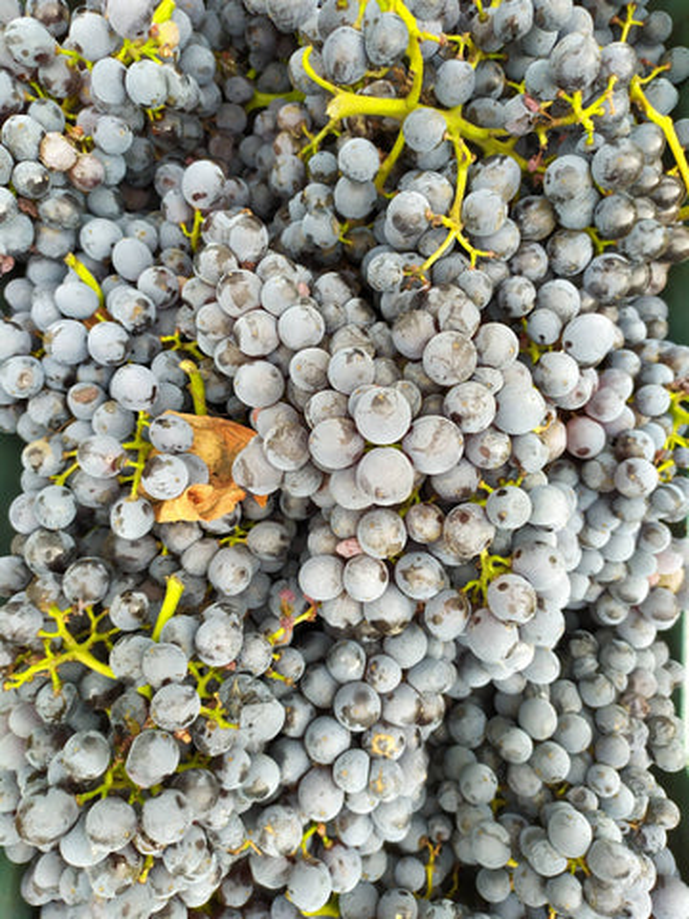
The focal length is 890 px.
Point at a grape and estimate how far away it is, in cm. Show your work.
Pixel: (345, 56)
Opposite edges: (343, 25), (345, 85)
Size in the image = √((345 − 343)² + (85 − 25)²) = 60 px
Physical size ≈ 1.5 cm
Depth = focal length × physical size / size in the image = 890 × 1.5 / 60 = 22.2 cm
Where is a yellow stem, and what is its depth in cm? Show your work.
Pixel: (196, 387)
Opposite edges: (188, 360), (203, 414)
Size in the image = √((203 − 188)² + (414 − 360)²) = 56 px
Physical size ≈ 1.5 cm
Depth = focal length × physical size / size in the image = 890 × 1.5 / 56 = 23.8 cm
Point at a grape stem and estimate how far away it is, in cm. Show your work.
Pixel: (167, 605)
Opposite edges: (154, 640), (178, 579)
Size in the image = √((178 − 154)² + (640 − 579)²) = 66 px
Physical size ≈ 1.6 cm
Depth = focal length × physical size / size in the image = 890 × 1.6 / 66 = 21.6 cm
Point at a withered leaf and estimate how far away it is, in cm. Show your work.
Pixel: (219, 464)
Opposite edges: (194, 519), (228, 420)
Size in the image = √((228 − 194)² + (519 − 420)²) = 105 px
Physical size ≈ 2.8 cm
Depth = focal length × physical size / size in the image = 890 × 2.8 / 105 = 23.7 cm
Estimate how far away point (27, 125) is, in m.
0.232
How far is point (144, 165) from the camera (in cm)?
25.7
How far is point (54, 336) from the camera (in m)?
0.233
